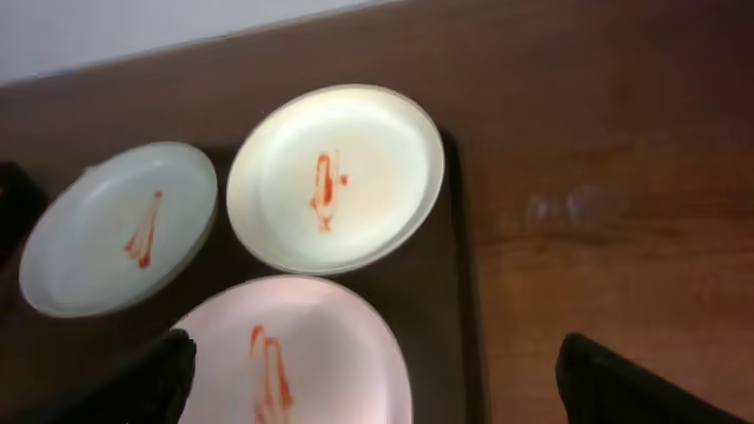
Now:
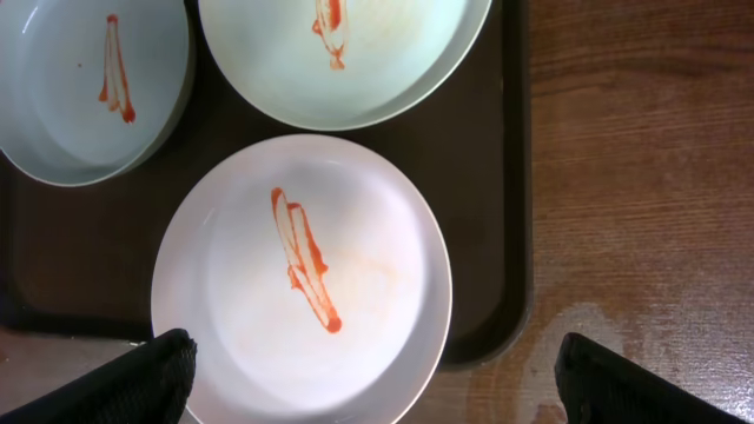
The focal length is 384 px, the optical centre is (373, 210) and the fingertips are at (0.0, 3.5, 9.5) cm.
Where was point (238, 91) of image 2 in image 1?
[242, 242]
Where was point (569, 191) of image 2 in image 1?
[518, 332]
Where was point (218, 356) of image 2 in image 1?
out of view
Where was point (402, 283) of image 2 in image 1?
[365, 415]
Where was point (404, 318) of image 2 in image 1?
out of view
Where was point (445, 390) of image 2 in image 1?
out of view
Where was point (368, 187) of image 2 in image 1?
[342, 322]
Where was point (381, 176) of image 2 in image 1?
[353, 310]
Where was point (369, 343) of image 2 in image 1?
out of view
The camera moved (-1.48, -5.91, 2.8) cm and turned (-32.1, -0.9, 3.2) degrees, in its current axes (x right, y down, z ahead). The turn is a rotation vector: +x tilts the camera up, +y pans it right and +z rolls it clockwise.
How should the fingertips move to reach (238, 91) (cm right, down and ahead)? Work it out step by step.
Match in image 1: (242, 242)
Lens distortion: small
Without the rotation = (242, 242) rotated by (32.1, 0.9, -3.2) degrees = (230, 21)
Parallax in y = 21 − 91 = -70 px
Pixels from centre = 21 − 210 = -189 px
Depth = (focal length × move down − pixels from centre × move ahead) / parallax = (384 × (-5.91) − (-189) × 2.8) / (-70) = (-2269.44 − (-529.2)) / (-70) = -1740.24 / (-70) = 24.9 cm
Right of the camera = (x − centre x) × depth / focal length = (238 − 373) × 24.9 / 384 = -8.8 cm
Down from the camera = (y − centre y) × depth / focal length = (91 − 210) × 24.9 / 384 = -7.7 cm
Offset = (right, down, depth) − fingertips = (-8.8, -7.7, 24.9) − (0.0, 3.5, 9.5) = (-8.8, -11.2, 15.4) cm
Would closing now pinch that exact spot? no
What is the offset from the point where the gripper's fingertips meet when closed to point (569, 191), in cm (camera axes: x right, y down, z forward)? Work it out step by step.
Match in image 1: (518, 332)
Lens distortion: small
Without the rotation = (518, 332) rotated by (32.1, 0.9, -3.2) degrees = (524, 102)
Parallax in y = 102 − 191 = -89 px
Pixels from centre = 102 − 210 = -108 px
Depth = (focal length × move down − pixels from centre × move ahead) / parallax = (384 × (-5.91) − (-108) × 2.8) / (-89) = (-2269.44 − (-302.4)) / (-89) = -1967.04 / (-89) = 22.1 cm
Right of the camera = (x − centre x) × depth / focal length = (569 − 373) × 22.1 / 384 = 11.3 cm
Down from the camera = (y − centre y) × depth / focal length = (191 − 210) × 22.1 / 384 = -1.1 cm
Offset = (right, down, depth) − fingertips = (11.3, -1.1, 22.1) − (0.0, 3.5, 9.5) = (11.3, -4.6, 12.6) cm
Would closing now pinch that exact spot? no
